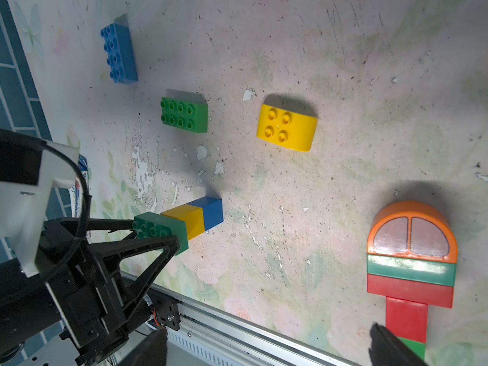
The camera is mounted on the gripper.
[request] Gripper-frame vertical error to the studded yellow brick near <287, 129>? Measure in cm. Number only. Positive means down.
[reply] -5.3
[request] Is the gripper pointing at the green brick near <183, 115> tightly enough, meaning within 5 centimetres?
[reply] no
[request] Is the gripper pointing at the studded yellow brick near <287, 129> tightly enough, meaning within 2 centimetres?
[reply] no
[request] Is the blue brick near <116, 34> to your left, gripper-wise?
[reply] yes
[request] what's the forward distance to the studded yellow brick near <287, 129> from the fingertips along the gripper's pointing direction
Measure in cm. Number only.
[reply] 16.7
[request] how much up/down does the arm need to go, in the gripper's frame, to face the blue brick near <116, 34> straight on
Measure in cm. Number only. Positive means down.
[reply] -14.8
